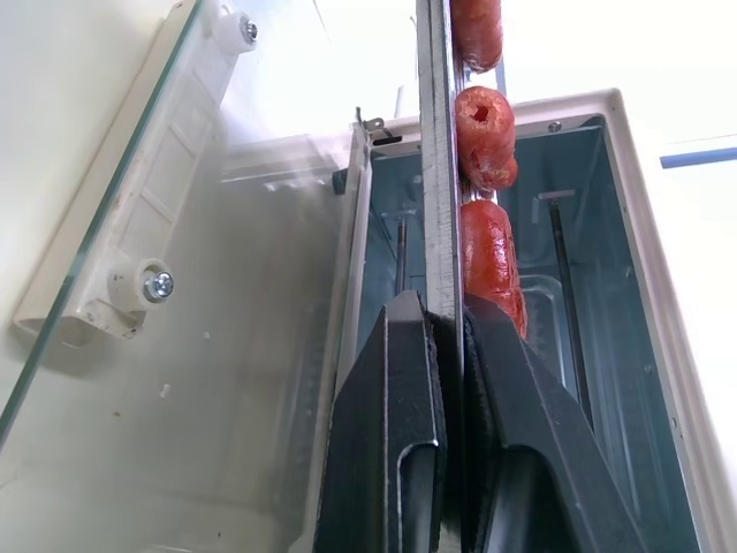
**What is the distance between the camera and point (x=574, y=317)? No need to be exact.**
Approximately 32 centimetres.

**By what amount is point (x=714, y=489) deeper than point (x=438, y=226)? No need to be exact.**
Point (x=714, y=489) is farther by 8 centimetres.

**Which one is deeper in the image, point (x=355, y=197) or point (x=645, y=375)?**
The farther one is point (x=355, y=197).

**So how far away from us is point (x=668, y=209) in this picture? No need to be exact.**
It's about 21 centimetres away.

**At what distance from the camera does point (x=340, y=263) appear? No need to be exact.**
I'd say 26 centimetres.

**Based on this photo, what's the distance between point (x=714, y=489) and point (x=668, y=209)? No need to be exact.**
Straight line: 12 centimetres.

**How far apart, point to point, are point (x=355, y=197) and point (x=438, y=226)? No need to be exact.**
They're about 21 centimetres apart.

